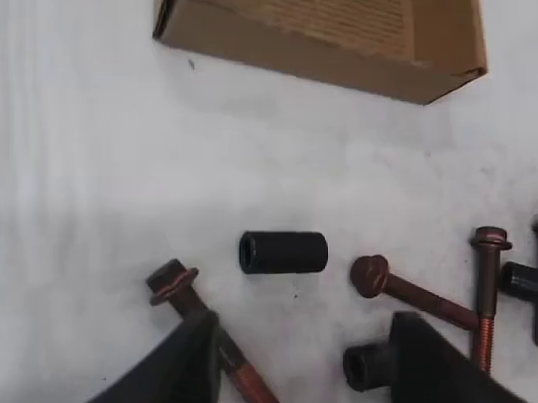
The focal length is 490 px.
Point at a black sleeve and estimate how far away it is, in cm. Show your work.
Location: (283, 252)
Endpoints: (239, 252), (327, 252)
Span in the image = 327 - 239 = 88 px
Real span ≈ 3.7 cm
Distance = focal length × real span / span in the image = 490 × 3.7 / 88 = 20.6 cm
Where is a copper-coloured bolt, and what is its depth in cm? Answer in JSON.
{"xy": [239, 368], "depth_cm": 18.7}
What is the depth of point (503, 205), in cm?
28.4
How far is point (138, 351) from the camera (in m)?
0.179
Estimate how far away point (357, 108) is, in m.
0.253
